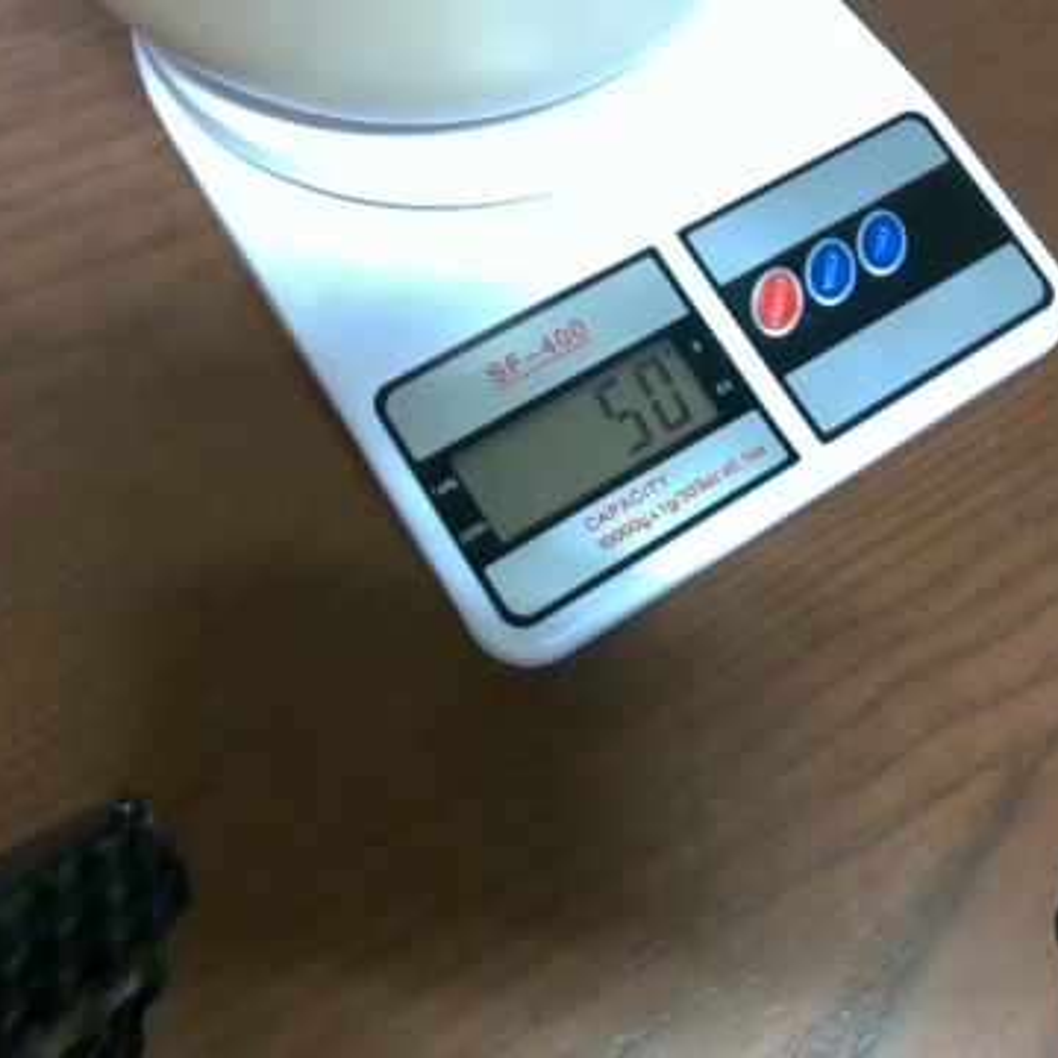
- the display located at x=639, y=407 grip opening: 2.0 cm
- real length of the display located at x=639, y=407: 5.1 cm
